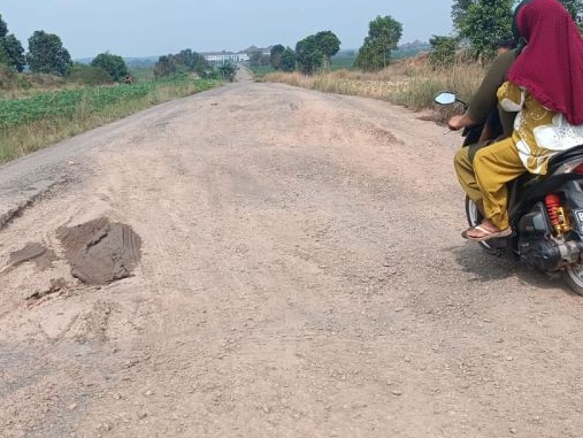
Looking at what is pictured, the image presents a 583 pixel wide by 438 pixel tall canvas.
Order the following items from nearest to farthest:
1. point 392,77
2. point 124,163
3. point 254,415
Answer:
point 254,415
point 124,163
point 392,77

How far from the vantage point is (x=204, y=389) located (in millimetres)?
3391

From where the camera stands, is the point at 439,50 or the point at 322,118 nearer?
the point at 322,118

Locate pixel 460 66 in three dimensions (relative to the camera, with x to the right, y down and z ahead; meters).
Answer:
(4.43, -4.02, 18.78)

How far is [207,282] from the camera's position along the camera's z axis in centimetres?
501

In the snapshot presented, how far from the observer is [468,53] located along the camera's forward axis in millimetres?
25733

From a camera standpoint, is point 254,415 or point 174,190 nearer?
point 254,415

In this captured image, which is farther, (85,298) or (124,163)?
(124,163)

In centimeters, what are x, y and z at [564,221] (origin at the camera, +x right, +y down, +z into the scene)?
(161, 2, 421)

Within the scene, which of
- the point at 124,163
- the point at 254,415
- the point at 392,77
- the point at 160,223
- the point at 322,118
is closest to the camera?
the point at 254,415

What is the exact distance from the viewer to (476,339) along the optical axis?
378 centimetres

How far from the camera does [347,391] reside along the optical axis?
3327mm

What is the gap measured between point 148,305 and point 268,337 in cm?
105

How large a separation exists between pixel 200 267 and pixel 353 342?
5.91 ft

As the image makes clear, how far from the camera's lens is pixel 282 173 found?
7.98 m

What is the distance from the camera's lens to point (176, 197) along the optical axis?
713 cm

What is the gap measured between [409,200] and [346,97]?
12014 millimetres

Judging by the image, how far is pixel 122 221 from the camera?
6.18 m

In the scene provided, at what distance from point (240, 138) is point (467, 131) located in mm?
5295

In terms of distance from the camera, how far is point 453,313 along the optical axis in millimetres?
4183

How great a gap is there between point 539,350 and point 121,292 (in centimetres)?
276

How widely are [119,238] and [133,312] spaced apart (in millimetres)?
1421

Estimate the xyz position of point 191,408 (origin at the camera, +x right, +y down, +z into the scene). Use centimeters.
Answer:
(-48, 91, 322)
